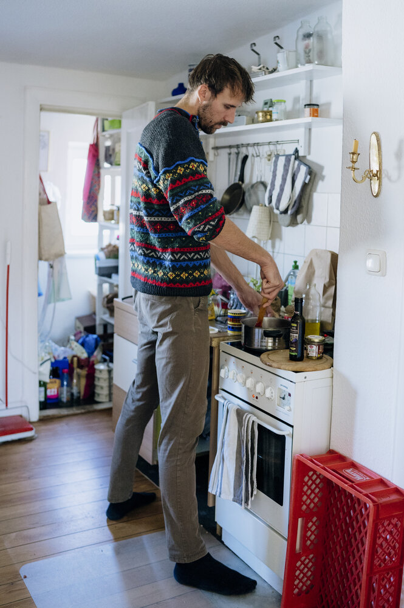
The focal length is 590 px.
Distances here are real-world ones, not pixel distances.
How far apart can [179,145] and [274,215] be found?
121 cm

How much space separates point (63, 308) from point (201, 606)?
3.44 m

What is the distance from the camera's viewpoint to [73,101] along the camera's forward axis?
139 inches

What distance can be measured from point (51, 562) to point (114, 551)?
9.1 inches

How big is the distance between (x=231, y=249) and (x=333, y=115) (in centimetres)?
95

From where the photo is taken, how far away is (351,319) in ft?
6.06

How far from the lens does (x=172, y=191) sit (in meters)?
1.76

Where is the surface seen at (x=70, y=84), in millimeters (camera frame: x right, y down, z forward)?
(-783, -1301, 3518)

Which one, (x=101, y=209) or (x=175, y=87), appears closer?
(x=175, y=87)

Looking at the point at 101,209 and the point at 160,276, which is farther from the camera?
the point at 101,209

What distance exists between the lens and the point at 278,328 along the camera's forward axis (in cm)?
211

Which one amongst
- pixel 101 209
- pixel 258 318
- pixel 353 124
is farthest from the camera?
pixel 101 209

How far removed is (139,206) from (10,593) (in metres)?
1.36

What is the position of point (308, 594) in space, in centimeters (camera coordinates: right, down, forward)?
(35, 94, 192)

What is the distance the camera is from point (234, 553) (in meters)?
2.23

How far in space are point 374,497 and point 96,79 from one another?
2964 mm

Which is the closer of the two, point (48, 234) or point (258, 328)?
point (258, 328)

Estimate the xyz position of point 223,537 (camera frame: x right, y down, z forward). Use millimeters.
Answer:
(85, 909, 2303)

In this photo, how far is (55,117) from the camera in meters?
4.90

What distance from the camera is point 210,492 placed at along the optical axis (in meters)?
2.26

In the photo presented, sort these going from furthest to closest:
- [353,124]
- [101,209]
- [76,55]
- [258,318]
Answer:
[101,209], [76,55], [258,318], [353,124]

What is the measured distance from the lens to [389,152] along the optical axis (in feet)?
5.46

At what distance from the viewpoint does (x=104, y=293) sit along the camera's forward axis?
4574 mm
